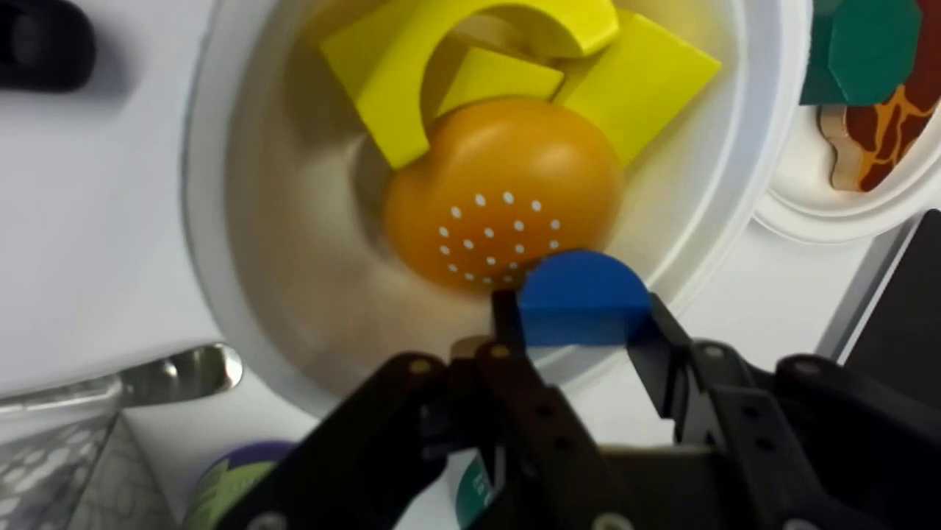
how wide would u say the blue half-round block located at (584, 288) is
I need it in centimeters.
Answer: Somewhere near 3.7 cm.
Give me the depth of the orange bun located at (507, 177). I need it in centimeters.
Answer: Depth: 14.4 cm.
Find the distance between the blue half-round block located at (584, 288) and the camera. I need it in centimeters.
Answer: 15.1 cm from the camera.
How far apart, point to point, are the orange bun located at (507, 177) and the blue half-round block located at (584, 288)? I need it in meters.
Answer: It comes to 0.038 m.
